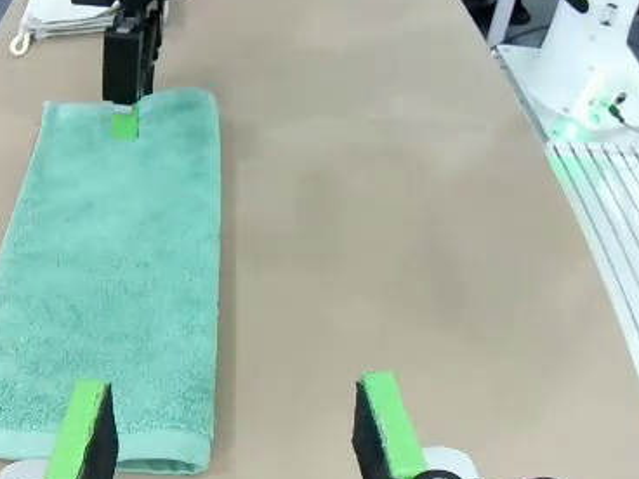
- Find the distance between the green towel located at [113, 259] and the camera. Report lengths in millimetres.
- 455 millimetres.
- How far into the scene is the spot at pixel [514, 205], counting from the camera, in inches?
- 21.6 inches.
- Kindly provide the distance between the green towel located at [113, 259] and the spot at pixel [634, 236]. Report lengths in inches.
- 25.1 inches.
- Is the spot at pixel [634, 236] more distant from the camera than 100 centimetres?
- No.
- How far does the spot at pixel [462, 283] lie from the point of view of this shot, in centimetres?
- 48.3 centimetres.
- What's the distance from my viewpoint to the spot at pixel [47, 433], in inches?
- 14.1 inches.
